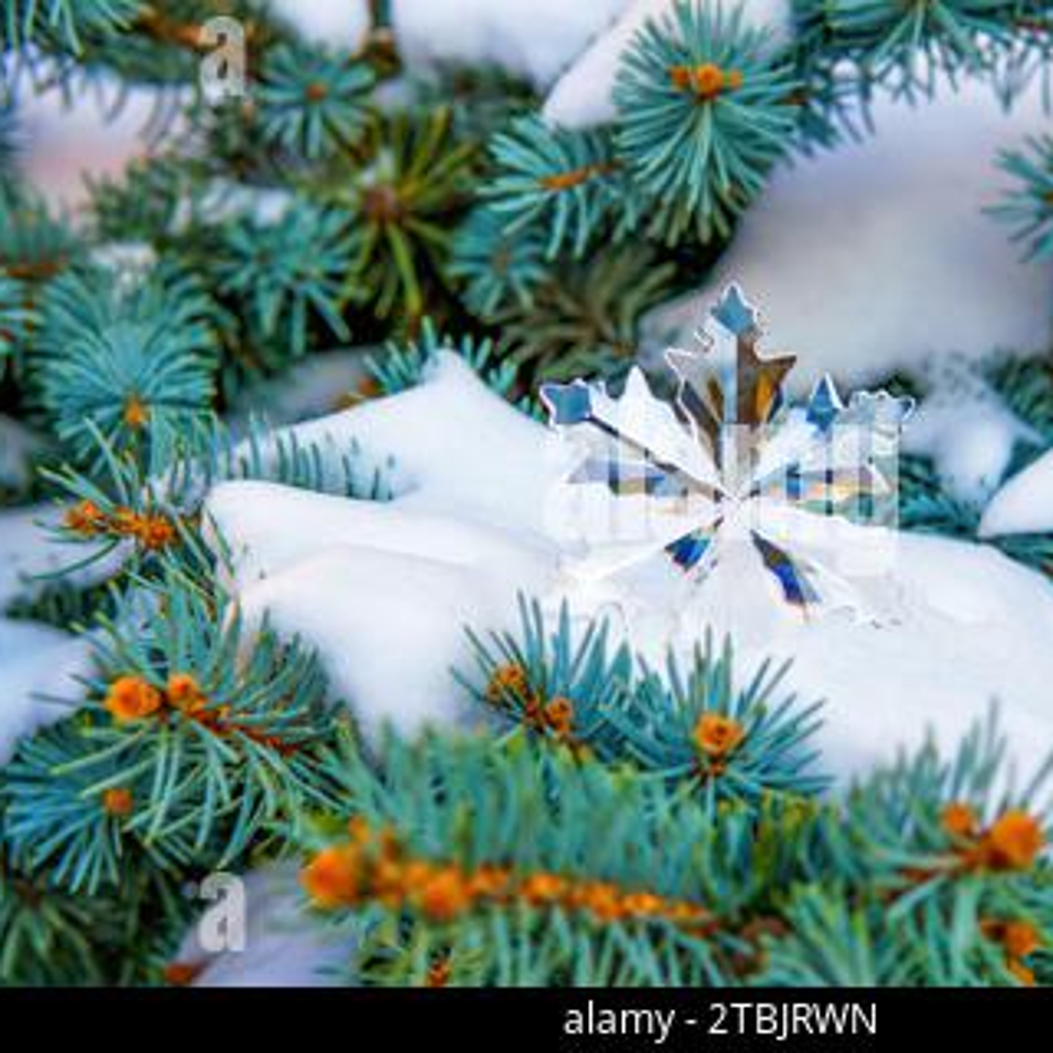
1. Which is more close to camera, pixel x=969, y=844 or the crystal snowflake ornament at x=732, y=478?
pixel x=969, y=844
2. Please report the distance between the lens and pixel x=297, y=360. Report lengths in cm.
62 centimetres
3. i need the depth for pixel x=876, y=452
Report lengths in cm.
49 centimetres
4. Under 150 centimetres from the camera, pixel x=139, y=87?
yep
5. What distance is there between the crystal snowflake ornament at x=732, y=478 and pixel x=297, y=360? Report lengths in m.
0.18 metres
